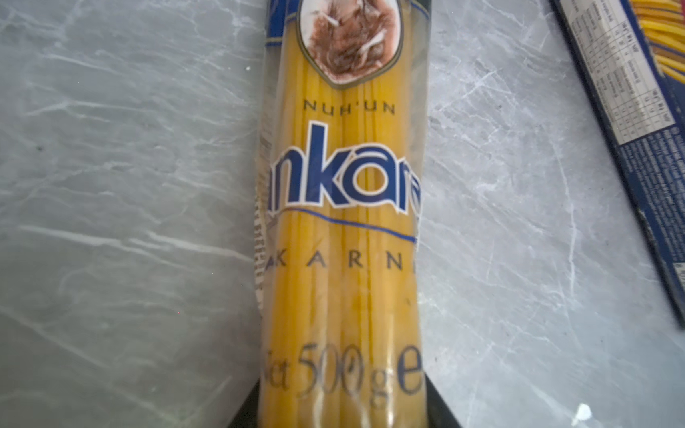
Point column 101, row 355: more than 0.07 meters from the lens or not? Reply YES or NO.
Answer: YES
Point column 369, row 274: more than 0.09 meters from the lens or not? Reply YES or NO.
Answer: NO
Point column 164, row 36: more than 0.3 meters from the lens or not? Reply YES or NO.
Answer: NO
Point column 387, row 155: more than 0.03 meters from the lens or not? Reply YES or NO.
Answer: YES
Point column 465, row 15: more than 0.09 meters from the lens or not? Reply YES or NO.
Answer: YES
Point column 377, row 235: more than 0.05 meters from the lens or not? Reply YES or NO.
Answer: YES
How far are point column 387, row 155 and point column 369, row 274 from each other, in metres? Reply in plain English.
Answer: The 3D distance between point column 387, row 155 and point column 369, row 274 comes to 0.032 meters.
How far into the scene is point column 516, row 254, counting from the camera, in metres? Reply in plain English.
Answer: From the lens, point column 516, row 254 is about 0.141 meters away.
